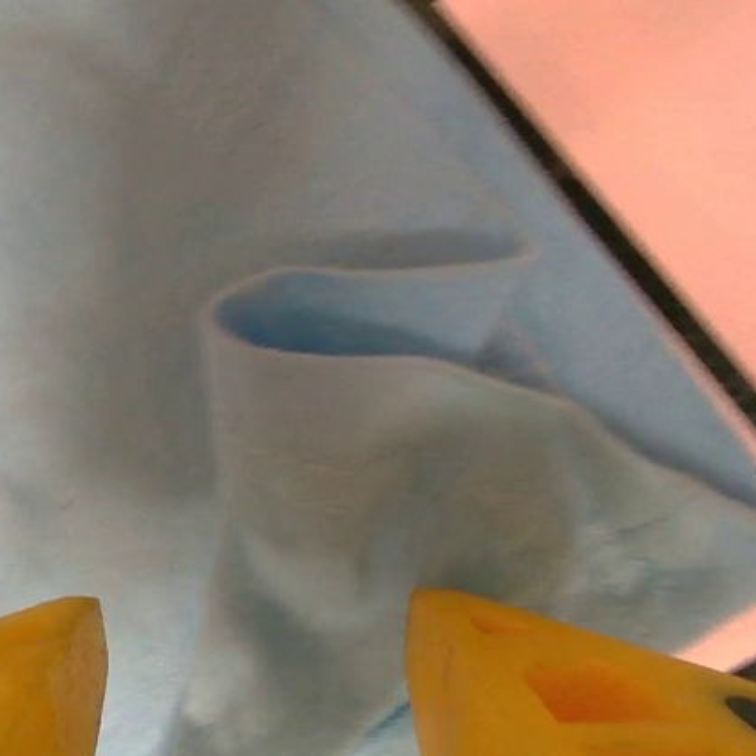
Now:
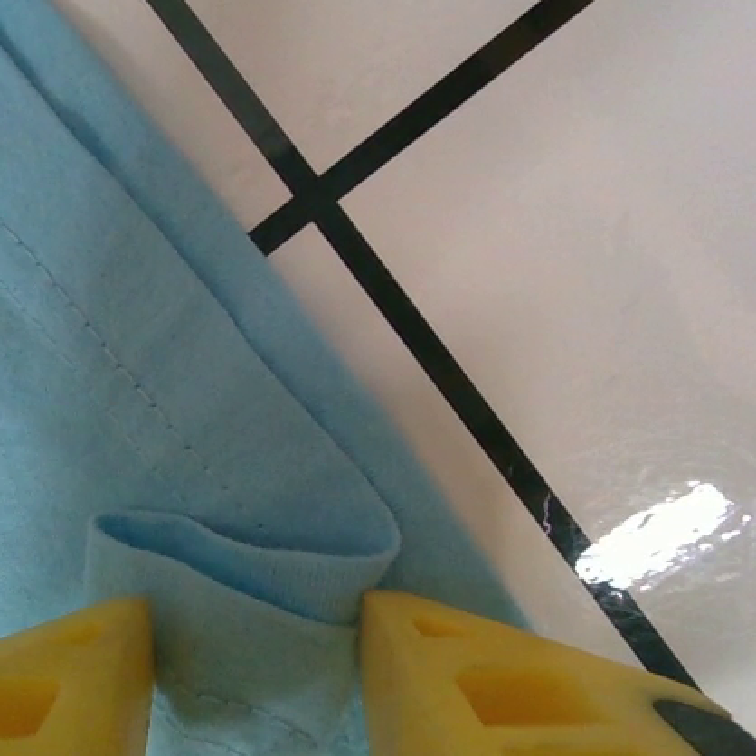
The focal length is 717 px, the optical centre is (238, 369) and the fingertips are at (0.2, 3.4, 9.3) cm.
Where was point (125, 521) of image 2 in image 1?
[251, 301]
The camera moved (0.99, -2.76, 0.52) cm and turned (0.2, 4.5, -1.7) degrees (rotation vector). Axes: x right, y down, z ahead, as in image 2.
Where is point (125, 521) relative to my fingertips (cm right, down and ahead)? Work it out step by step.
Match in image 1: (251, 301)
Lens distortion: small
Corrected for the turn = (251, 301) rotated by (-0.2, -4.5, 1.7) degrees = (197, 303)
Parallax in y = 303 - 521 = -218 px
Pixels from centre = 303 - 369 = -66 px
Depth = (focal length × move down - pixels from centre × move ahead) / parallax = (717 × (-2.76) - (-66) × 0.52) / (-218) = (-1978.92 - (-34.32)) / (-218) = -1944.6 / (-218) = 8.9 cm
Right of the camera = (x - centre x) × depth / focal length = (125 - 238) × 8.9 / 717 = -1.4 cm
Down from the camera = (y - centre y) × depth / focal length = (521 - 369) × 8.9 / 717 = 1.9 cm
From the fingertips = (right, down, depth) - fingertips = (-1.4, 1.9, 8.9) - (0.2, 3.4, 9.3) = (-1.6, -1.5, -0.4) cm
Between the fingers? maybe
